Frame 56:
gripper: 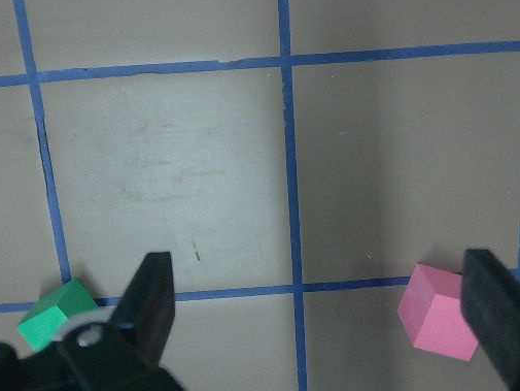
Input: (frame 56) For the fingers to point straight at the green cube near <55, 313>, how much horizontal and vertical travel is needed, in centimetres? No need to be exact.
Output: left: 23, down: 18
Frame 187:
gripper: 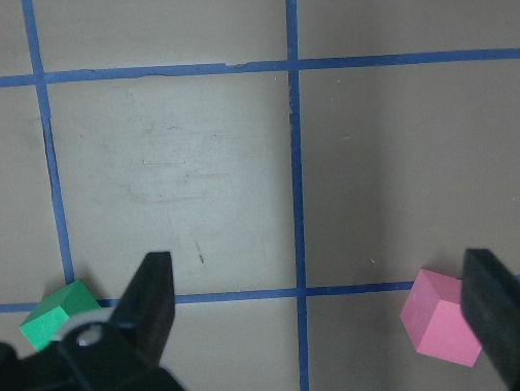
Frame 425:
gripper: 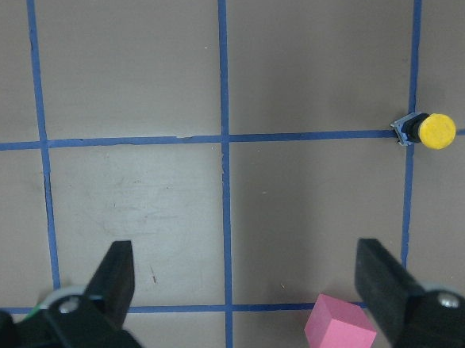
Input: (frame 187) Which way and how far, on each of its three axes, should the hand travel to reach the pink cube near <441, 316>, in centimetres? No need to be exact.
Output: right: 13, down: 18, forward: 27
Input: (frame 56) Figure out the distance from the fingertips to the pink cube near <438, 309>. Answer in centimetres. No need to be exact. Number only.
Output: 35
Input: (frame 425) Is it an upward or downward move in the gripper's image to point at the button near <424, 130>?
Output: up
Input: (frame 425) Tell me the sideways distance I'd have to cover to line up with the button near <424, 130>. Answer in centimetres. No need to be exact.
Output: right: 21
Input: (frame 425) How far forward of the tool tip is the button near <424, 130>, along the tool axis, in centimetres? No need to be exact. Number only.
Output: 26
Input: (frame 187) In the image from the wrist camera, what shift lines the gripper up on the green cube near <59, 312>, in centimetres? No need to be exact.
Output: left: 23, down: 18
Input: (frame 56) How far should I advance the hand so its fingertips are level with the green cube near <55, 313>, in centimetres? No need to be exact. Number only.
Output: 26
